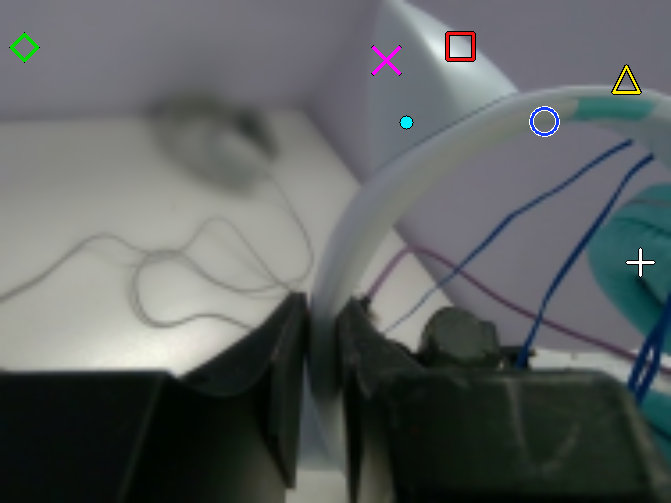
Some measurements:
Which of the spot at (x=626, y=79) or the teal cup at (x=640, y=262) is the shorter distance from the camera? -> The teal cup at (x=640, y=262), by the look of it.
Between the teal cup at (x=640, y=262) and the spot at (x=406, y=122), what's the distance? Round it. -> That's roughly 0.10 meters.
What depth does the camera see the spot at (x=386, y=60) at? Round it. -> Estimated at 0.12 meters.
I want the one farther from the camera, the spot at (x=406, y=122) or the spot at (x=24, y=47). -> It would be the spot at (x=24, y=47).
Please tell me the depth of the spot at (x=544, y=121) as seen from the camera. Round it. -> Around 0.12 meters.
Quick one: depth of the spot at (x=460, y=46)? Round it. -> Maybe 0.12 meters.
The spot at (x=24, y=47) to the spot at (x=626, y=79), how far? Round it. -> Roughly 0.83 meters in a straight line.
